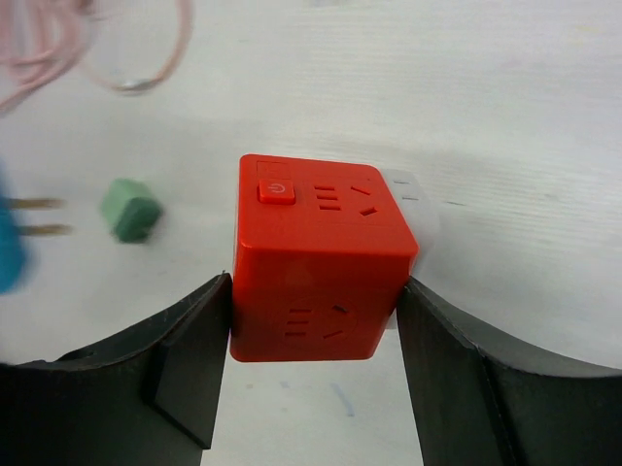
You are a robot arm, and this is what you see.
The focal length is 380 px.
How far is the red cube socket from me, looking through this camera, in cm? Reply in plain English.
The distance from the camera to the red cube socket is 11.5 centimetres.
What's the red cube socket's width, in cm? Reply in plain English.
From the image, the width of the red cube socket is estimated at 5.5 centimetres.
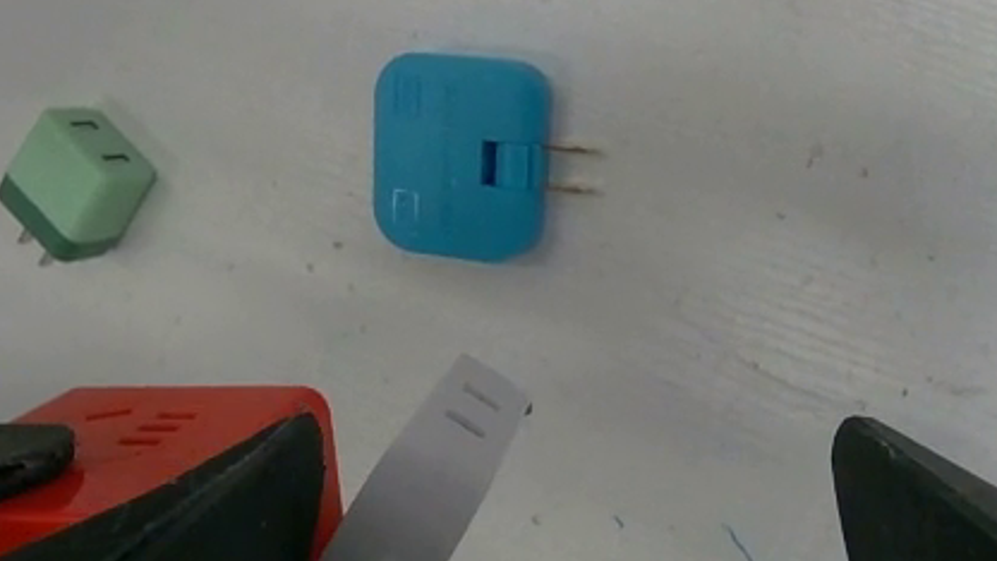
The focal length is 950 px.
How far is the plug at pixel (75,185) from me, looking through this camera, in cm? Reply in plain English.
The distance from the camera to the plug at pixel (75,185) is 34.1 centimetres.
What's the plug at pixel (75,185)'s width, in cm? Reply in plain English.
From the image, the width of the plug at pixel (75,185) is estimated at 5.4 centimetres.
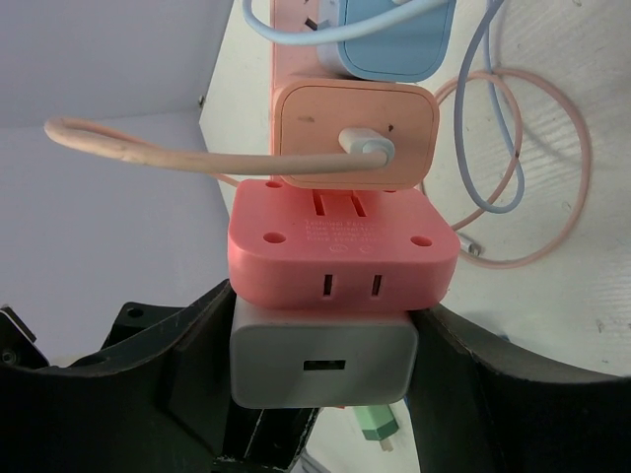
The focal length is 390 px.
How far is the white rectangular charger block from me, looking through this camera, in cm? Reply in plain English.
The distance from the camera to the white rectangular charger block is 10.7 centimetres.
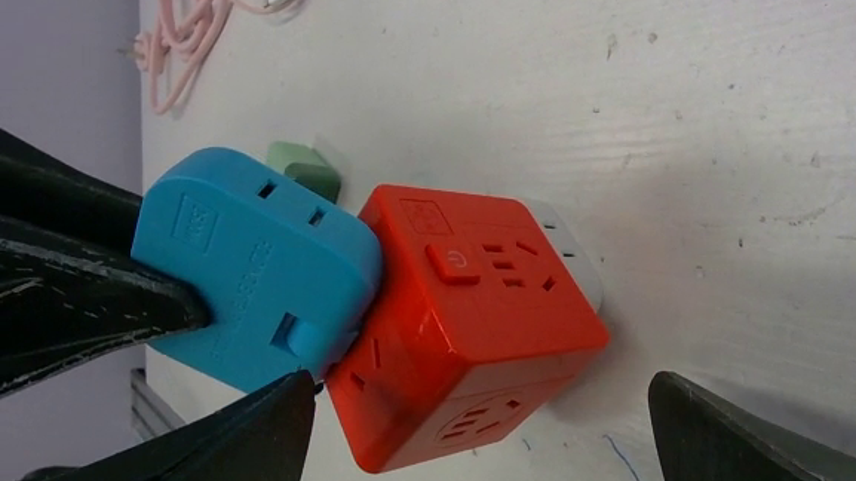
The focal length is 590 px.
How far is the red cube socket from me, looking through this camera, in cm? Reply in plain English.
The distance from the camera to the red cube socket is 14.1 centimetres.
